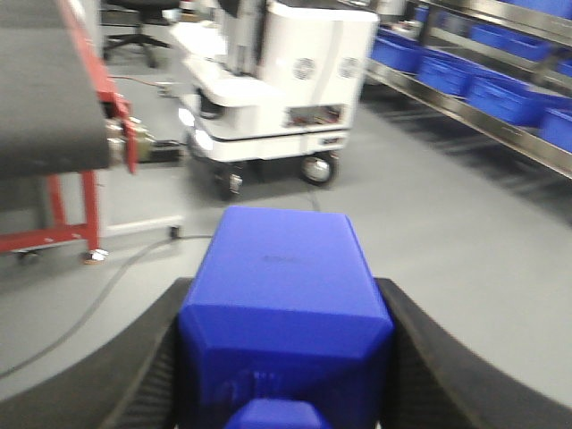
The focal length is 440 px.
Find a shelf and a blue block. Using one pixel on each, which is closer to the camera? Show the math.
Shelf: pixel (500, 134), depth ≈ 236.0 cm
Blue block: pixel (284, 313), depth ≈ 9.2 cm
Compare the depths: 9.2 < 236.0
Closer to the camera: blue block
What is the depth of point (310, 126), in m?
1.961
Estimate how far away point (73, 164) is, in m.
0.740
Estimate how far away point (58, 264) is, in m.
1.487
